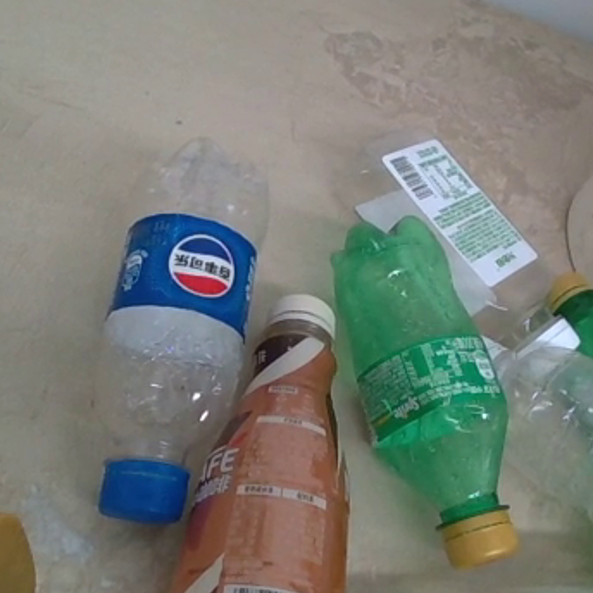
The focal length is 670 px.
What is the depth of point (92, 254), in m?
0.310
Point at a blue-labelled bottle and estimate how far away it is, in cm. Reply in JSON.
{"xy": [178, 331], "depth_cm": 24.9}
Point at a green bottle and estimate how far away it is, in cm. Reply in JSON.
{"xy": [418, 385], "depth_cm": 28.2}
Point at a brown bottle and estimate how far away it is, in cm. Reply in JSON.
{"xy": [262, 521], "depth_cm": 21.8}
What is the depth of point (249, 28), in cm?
44.7
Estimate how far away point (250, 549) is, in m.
0.211
